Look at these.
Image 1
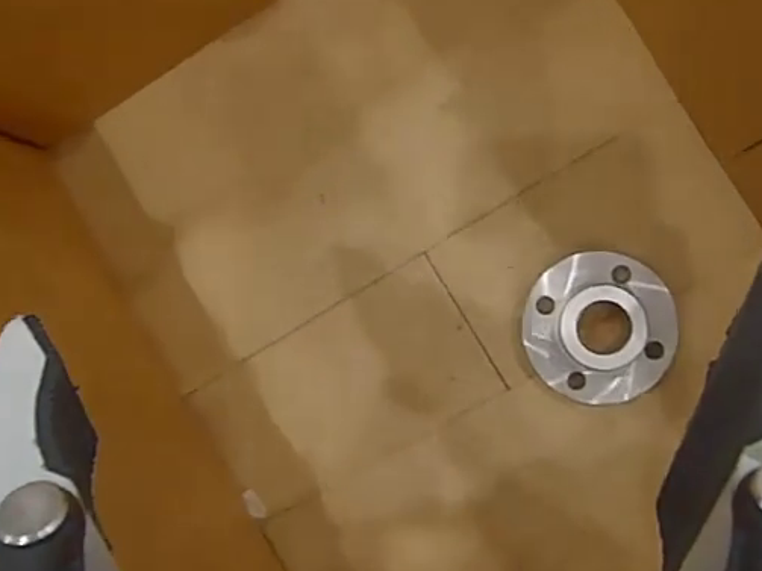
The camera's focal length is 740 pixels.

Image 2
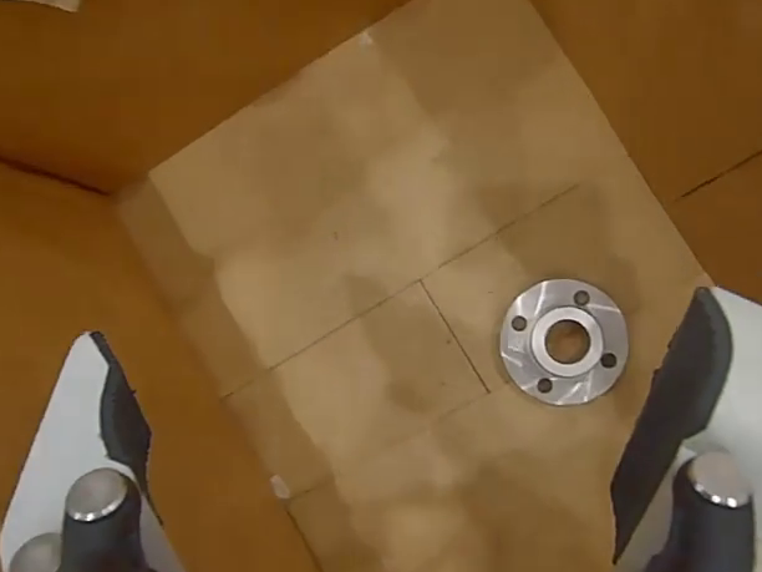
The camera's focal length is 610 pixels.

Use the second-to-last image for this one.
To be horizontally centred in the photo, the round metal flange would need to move left.
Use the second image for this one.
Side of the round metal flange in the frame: right.
